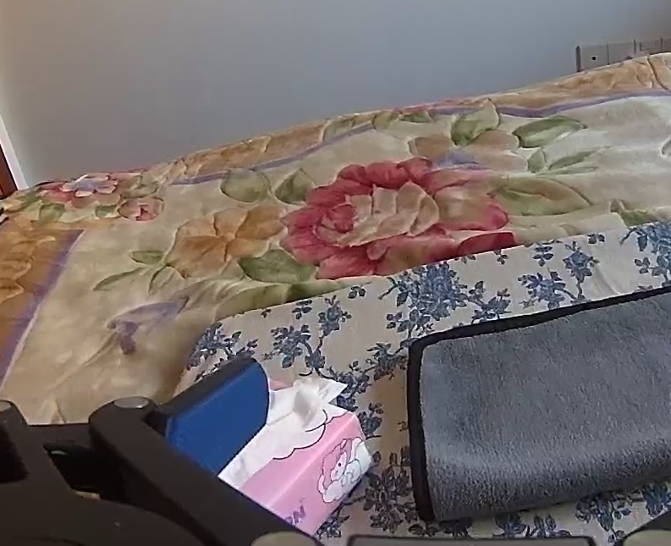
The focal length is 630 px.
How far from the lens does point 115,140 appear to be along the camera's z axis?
1.820 m

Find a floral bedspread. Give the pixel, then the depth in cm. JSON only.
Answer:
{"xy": [418, 207], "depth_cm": 74.1}

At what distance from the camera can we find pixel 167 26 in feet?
5.325

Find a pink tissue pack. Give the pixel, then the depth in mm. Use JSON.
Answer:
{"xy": [308, 457], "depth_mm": 356}

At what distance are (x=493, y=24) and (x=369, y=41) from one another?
342 millimetres

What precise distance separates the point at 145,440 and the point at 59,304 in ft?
2.228

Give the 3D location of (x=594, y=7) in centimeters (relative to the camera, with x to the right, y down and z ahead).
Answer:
(69.1, -73.2, 151.4)

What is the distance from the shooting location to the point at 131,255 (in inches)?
31.31

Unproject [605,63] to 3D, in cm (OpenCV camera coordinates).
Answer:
(75.1, -59.3, 159.7)

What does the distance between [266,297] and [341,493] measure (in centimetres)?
28.3

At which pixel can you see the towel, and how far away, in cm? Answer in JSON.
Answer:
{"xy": [579, 394], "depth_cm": 40.0}

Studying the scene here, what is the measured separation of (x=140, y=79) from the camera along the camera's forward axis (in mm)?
1714

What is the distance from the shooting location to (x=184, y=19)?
1.612 m

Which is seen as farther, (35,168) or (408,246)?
(35,168)

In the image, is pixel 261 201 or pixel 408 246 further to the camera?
pixel 261 201

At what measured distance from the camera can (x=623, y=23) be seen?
152.8 cm

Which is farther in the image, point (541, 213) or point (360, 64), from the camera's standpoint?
point (360, 64)

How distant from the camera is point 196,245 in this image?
31.00 inches

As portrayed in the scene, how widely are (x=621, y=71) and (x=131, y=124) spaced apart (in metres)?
1.407

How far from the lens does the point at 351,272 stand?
66.4 centimetres
